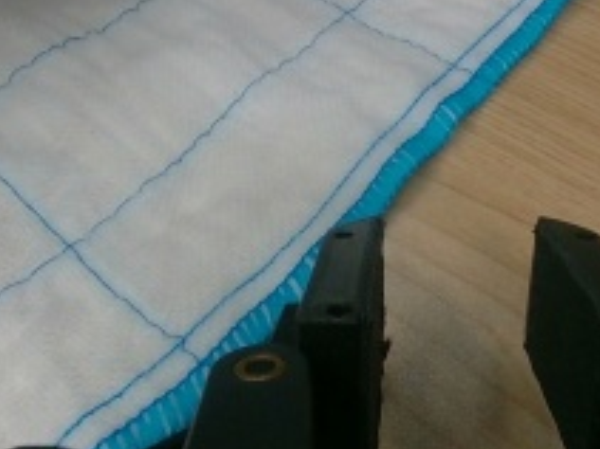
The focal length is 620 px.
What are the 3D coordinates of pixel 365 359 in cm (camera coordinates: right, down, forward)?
(0.8, 1.6, 7.1)

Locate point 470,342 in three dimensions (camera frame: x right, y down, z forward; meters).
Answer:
(0.033, 0.023, 0.115)

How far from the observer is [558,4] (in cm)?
16.4

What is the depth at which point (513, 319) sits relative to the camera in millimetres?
116

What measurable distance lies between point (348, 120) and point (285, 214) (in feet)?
0.099

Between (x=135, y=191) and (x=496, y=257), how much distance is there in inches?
3.11

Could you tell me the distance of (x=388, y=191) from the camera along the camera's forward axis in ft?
0.436

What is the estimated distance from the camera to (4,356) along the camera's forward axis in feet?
0.398

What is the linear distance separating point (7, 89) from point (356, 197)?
9.2cm

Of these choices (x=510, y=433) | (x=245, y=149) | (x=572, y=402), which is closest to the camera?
(x=572, y=402)

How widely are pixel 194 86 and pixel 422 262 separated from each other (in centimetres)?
7.4

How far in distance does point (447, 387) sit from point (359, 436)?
4.4cm

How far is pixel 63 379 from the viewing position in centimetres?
11.8

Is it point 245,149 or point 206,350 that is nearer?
point 206,350

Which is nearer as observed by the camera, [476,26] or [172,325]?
[172,325]

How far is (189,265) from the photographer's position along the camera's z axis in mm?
129

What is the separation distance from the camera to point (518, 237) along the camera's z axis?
0.127m

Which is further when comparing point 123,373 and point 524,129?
point 524,129

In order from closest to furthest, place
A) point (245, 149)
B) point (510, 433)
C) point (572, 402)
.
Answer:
point (572, 402) < point (510, 433) < point (245, 149)

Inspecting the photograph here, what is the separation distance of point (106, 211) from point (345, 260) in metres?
0.072

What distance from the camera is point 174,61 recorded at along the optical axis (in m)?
0.165

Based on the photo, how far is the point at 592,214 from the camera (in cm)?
12.8

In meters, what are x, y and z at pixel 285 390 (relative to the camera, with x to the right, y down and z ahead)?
(-0.001, 0.017, 0.064)
